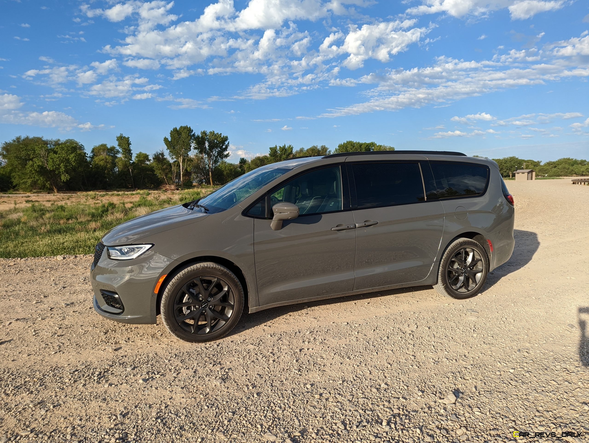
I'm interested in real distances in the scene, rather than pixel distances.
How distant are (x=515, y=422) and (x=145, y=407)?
2.59 metres

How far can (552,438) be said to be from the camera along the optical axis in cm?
229

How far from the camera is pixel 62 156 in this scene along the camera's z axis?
58125 millimetres

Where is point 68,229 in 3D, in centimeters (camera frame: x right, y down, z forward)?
(-743, 26, 1216)

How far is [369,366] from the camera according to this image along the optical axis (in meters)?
3.23

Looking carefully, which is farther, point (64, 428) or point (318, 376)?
point (318, 376)

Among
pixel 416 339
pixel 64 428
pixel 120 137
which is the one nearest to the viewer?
pixel 64 428

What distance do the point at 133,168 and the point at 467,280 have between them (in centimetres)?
7613

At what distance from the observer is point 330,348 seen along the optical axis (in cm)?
357

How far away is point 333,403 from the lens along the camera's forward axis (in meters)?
2.73

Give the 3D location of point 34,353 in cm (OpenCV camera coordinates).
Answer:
(-252, 128, 357)

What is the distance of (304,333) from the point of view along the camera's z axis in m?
3.90

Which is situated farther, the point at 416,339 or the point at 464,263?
the point at 464,263

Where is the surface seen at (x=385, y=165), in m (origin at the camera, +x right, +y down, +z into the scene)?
(1.12, -0.70, 4.57)

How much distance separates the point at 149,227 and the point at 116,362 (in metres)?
1.30

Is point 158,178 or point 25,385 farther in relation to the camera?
point 158,178

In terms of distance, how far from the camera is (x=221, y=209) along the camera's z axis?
4008 mm

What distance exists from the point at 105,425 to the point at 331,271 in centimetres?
247

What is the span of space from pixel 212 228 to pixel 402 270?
92.5 inches

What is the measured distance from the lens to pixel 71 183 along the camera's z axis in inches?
2414

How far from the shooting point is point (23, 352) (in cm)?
358

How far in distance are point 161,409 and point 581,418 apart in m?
2.91

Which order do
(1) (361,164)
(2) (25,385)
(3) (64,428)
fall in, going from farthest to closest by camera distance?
(1) (361,164) > (2) (25,385) > (3) (64,428)
